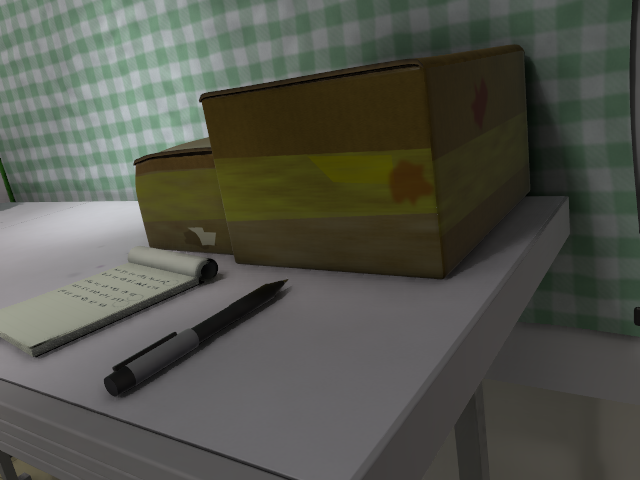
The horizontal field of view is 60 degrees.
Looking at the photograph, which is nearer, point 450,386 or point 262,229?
point 450,386

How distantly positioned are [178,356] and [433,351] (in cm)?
13.1

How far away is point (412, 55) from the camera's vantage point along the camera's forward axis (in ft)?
1.759

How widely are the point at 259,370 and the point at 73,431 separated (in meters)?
0.085

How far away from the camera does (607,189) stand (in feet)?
1.588

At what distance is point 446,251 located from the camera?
338mm

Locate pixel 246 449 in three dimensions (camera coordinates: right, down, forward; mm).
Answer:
(-28, 80, 210)

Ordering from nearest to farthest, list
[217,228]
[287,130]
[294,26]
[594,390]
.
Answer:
[287,130], [217,228], [594,390], [294,26]

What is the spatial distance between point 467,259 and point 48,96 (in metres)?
0.781

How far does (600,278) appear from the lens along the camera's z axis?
1.672 feet

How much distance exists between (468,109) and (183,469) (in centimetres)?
27.6

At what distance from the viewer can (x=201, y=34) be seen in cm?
67.3

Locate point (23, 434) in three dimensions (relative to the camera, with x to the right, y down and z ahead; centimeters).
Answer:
(-14.6, 9.6, 27.1)

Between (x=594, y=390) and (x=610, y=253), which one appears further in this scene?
(x=594, y=390)

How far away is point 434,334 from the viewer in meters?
0.274

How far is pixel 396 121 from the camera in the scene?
1.052 feet

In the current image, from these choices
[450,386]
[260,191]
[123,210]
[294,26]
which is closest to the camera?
[450,386]

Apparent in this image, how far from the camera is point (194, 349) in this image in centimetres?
30.0

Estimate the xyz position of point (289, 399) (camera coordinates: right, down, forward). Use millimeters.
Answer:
(-13, 69, 238)

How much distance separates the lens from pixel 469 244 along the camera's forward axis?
373 mm

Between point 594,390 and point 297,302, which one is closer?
point 297,302

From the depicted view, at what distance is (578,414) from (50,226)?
74.5 cm

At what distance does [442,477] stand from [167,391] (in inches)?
30.67
